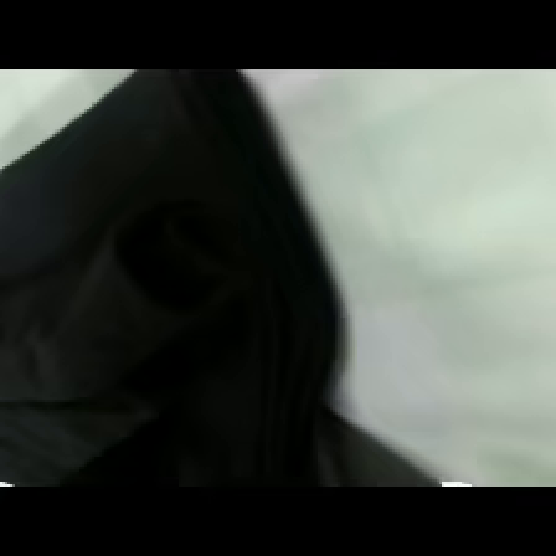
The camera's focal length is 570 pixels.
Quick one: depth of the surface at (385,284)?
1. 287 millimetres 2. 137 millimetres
2. 137 millimetres

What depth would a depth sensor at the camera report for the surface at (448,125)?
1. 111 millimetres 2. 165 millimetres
1. 111 millimetres

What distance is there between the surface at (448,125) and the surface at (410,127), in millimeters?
8 millimetres

